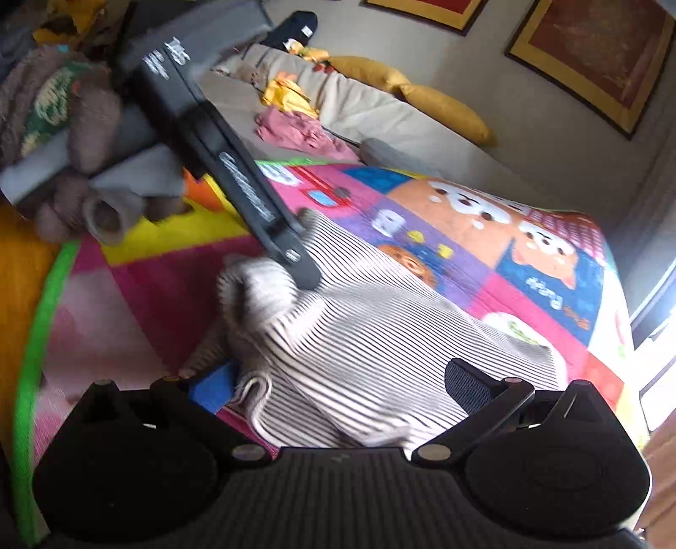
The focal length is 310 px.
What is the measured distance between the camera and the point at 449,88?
1213 millimetres

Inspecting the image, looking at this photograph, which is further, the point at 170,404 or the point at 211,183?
the point at 211,183

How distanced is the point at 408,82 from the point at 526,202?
72.1 cm

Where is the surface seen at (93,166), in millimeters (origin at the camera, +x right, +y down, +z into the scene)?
(-130, -62, 118)

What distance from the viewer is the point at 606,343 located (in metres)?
0.348

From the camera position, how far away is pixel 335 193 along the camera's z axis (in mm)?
457

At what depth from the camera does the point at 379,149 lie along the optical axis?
945 millimetres

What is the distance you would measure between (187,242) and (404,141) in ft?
3.842

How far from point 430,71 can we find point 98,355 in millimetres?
1653

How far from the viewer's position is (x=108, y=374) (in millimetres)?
123

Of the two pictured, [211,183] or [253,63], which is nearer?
[211,183]

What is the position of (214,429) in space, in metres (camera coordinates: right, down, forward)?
(-0.029, 0.033, 0.063)

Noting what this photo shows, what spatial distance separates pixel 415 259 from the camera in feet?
1.345

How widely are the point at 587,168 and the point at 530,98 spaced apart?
0.392 metres

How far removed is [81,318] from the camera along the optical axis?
0.437ft

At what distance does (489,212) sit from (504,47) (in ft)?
4.075

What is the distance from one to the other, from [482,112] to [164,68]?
4.724 feet

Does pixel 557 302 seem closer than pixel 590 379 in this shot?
No

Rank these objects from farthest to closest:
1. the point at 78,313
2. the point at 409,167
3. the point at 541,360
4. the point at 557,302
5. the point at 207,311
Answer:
the point at 409,167, the point at 557,302, the point at 541,360, the point at 207,311, the point at 78,313

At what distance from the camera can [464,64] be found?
3.747 ft

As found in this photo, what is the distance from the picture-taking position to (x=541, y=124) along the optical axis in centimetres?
102.4

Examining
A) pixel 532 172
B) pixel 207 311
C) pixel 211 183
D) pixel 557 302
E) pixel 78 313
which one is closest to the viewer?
pixel 78 313

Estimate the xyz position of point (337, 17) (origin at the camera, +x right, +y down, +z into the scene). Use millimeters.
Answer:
(-26, -1685, 1445)
